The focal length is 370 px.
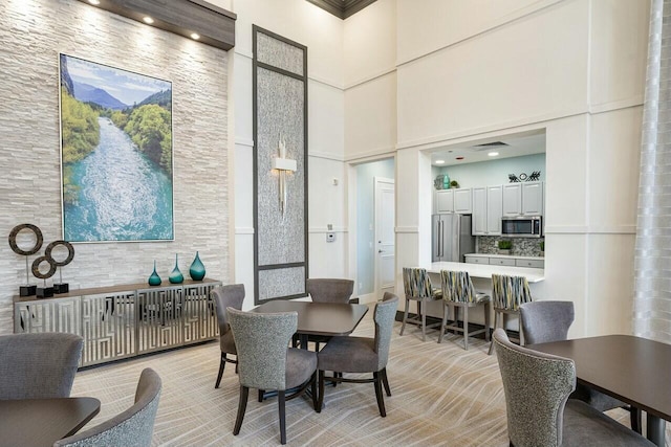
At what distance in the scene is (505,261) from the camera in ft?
22.2

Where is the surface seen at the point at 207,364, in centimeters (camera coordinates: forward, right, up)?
(385, -135, -148)

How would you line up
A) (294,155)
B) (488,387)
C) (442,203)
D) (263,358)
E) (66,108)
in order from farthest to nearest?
1. (442,203)
2. (294,155)
3. (66,108)
4. (488,387)
5. (263,358)

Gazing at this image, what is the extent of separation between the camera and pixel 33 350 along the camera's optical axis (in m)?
1.73

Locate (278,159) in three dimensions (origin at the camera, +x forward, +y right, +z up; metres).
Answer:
(5.34, -0.83, 0.93)

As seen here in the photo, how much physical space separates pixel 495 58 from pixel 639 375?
152 inches

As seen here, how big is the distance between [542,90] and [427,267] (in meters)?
2.61

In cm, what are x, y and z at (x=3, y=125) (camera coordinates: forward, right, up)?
(352, -318, 94)

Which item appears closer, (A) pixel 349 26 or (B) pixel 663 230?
(B) pixel 663 230

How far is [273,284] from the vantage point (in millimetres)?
5445

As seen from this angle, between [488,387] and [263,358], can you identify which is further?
[488,387]

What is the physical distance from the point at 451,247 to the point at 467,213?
84 cm

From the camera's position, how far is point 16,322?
323cm

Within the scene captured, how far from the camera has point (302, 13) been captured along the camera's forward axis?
5.84 metres

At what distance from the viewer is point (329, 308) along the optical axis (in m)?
3.35

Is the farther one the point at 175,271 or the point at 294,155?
the point at 294,155

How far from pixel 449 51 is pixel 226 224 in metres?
3.80

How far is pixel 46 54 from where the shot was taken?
3744 mm

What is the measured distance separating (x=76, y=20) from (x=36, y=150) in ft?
4.85

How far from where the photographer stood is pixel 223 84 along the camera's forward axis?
511 cm

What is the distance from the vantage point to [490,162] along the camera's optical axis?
7641mm

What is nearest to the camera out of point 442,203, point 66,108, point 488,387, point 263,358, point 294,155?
point 263,358

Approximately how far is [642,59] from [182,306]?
5363mm
